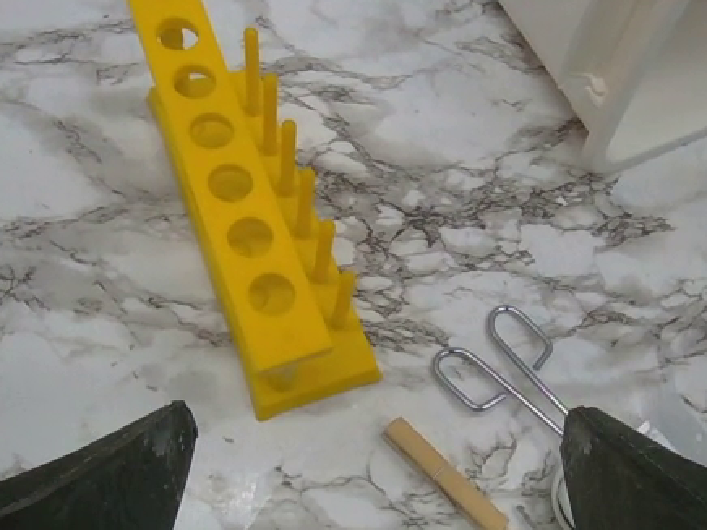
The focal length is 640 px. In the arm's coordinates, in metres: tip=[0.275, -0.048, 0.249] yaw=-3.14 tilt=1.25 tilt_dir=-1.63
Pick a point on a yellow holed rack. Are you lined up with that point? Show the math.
Yellow holed rack: pixel (284, 294)
Where the gripper would land, going straight down: (312, 522)
Offset right in the picture ~ -0.025 m
Offset up in the picture ~ 0.098 m
Picture right, in the arm's axes = (cos(yaw), sin(yaw)) = (cos(-3.14), sin(-3.14)) = (-1.000, -0.002)
Picture up, in the arm's axes = (-sin(yaw), cos(yaw)) = (0.002, -1.000)
Move = offset right * picture right + offset up * picture up = -0.025 * (-1.000, -0.002) + 0.098 * (0.002, -1.000) = (0.025, -0.098) m
New position = tip + move = (0.275, -0.048) + (0.025, -0.098) = (0.300, -0.146) m
Distance to move = sqrt(0.025**2 + (-0.098)**2) = 0.101 m
Lined up (within 0.02 m)? 0.101 >= 0.02, so no
